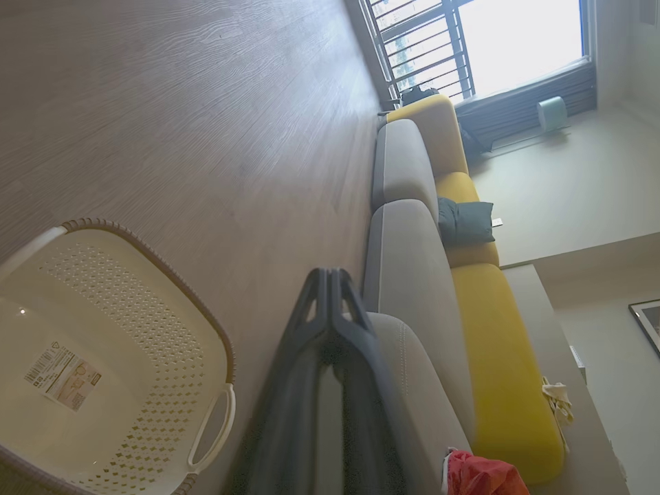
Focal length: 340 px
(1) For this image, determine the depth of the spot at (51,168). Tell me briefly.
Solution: About 18.0 in from the camera.
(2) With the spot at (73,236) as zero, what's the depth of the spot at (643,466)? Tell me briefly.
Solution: by 42.6 in
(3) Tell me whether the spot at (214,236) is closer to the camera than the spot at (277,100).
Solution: yep
